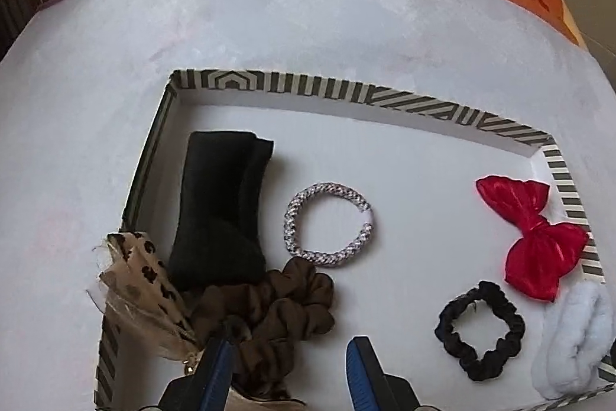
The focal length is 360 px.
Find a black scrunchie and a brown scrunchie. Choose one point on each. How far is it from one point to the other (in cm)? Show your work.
Black scrunchie: at (485, 368), depth: about 18.8 cm
Brown scrunchie: at (278, 311), depth: about 18.1 cm
Difference across the image: about 12.9 cm
Depth difference = 18.8 - 18.1 = 0.7 cm
Distance = sqrt(difference across the image^2 + depth difference^2) = sqrt(12.9^2 + 0.7^2) = 12.9 cm
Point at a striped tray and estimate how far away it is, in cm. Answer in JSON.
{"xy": [482, 125], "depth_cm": 26.1}
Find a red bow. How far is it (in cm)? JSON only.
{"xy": [548, 250], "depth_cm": 21.7}
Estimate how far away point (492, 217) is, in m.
0.249
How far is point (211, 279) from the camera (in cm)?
17.5
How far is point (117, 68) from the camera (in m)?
0.265
